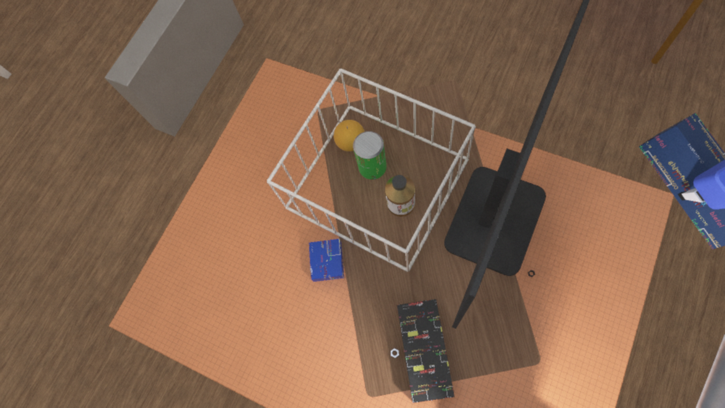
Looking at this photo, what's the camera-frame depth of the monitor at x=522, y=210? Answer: The depth is 111.4 cm.
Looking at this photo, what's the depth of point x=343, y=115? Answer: The depth is 124.5 cm.
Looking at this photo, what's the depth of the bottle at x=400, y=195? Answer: The depth is 105.2 cm.
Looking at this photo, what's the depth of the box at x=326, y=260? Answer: The depth is 110.1 cm.
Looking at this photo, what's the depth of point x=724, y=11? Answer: The depth is 227.2 cm.
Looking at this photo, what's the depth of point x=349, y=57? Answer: The depth is 239.0 cm.
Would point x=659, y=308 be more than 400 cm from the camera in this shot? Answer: No
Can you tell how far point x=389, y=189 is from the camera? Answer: Its depth is about 106.1 cm.
